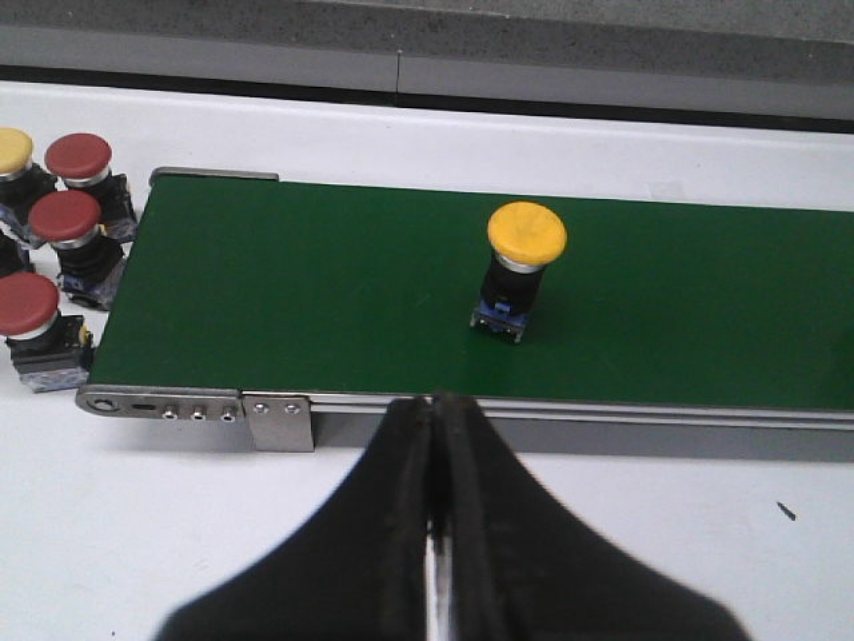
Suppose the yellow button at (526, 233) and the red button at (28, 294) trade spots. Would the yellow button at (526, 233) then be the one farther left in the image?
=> yes
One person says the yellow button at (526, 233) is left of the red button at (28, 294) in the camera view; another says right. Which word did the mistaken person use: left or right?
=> left
